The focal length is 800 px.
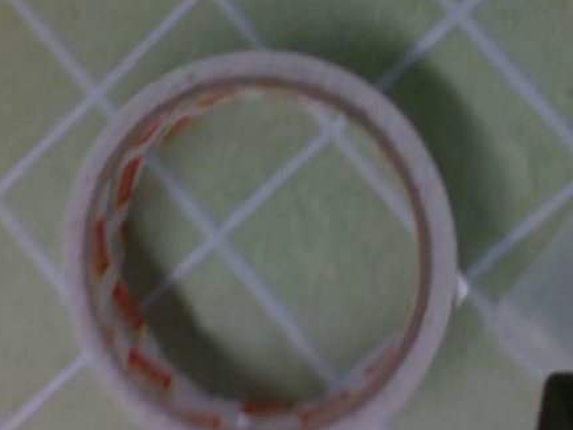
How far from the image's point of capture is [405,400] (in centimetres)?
18.7

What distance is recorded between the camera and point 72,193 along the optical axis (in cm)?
21.7

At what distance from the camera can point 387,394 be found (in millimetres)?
188

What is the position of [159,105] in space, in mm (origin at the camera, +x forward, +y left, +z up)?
(202, 32, 28)

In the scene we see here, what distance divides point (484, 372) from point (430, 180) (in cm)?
5.3

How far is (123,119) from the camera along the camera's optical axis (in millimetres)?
202

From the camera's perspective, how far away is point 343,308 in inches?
8.08

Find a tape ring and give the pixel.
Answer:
(258,252)

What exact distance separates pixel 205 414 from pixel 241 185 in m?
0.059

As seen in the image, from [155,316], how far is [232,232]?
31 millimetres

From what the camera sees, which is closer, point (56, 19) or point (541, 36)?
point (541, 36)

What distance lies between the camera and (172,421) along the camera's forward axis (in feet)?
0.646

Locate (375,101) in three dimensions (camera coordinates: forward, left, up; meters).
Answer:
(0.187, -0.021, 0.027)

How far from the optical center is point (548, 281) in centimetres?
19.7

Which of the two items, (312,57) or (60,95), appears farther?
(60,95)

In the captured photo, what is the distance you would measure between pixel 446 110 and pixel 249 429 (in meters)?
0.093

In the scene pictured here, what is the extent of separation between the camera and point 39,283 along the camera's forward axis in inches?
8.68
